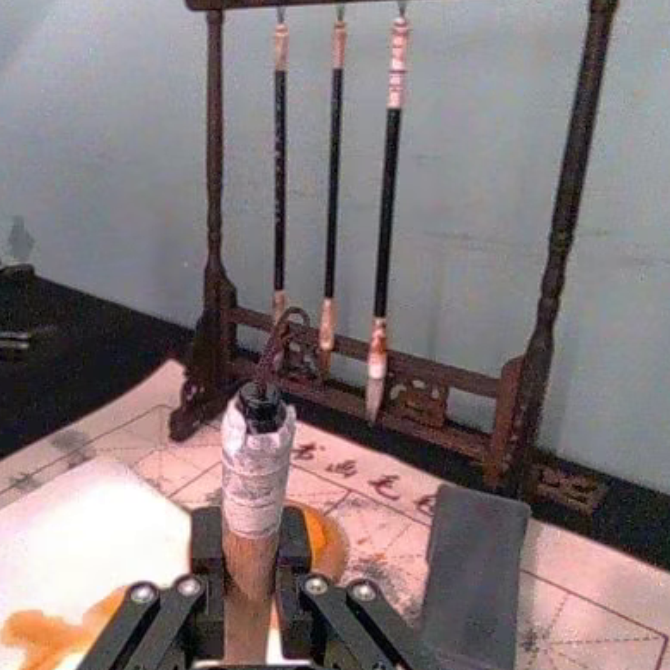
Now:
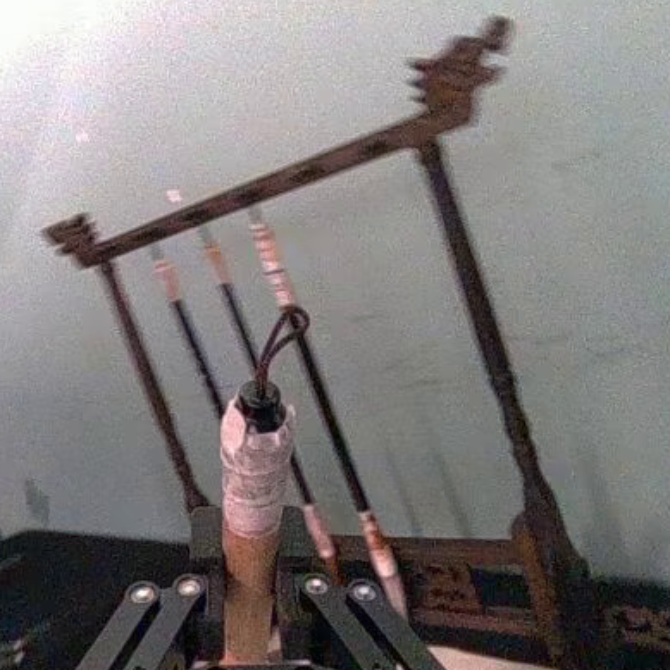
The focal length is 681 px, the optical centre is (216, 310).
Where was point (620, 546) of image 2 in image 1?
[560, 423]
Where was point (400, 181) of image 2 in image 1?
[526, 35]
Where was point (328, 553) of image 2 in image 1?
[328, 345]
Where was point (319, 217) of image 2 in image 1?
[428, 46]
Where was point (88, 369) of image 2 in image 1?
[125, 126]
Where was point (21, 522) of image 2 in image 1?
out of view
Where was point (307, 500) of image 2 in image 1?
[330, 296]
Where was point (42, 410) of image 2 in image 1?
[59, 153]
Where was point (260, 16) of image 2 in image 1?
out of view
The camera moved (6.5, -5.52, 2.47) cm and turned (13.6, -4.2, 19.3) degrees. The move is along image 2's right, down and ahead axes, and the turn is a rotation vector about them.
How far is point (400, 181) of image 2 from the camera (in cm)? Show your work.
In image 1: (526, 35)
Lens distortion: small
With the camera's turn undone = (526, 35) rotated by (-13.6, 4.2, -19.3) degrees = (481, 113)
Disparity in x = 481 - 400 = 81 px
Pixels from centre = 481 - 216 = 265 px
Depth = (focal length * move right - pixels from centre * move ahead) / disparity = (681 * 6.5 - 265 * 2.47) / 81 = (4426.5 - 654.55) / 81 = 3771.95 / 81 = 46.6 cm
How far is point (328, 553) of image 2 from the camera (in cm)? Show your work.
In image 1: (328, 345)
Lens distortion: small
With the camera's turn undone = (328, 345) rotated by (-13.6, 4.2, -19.3) degrees = (418, 460)
Disparity in y = 460 - 553 = -93 px
Pixels from centre = 460 - 310 = 150 px
Depth = (focal length * move down - pixels from centre * move ahead) / disparity = (681 * (-5.52) - 150 * 2.47) / (-93) = (-3759.12 - 370.5) / (-93) = -4129.62 / (-93) = 44.4 cm
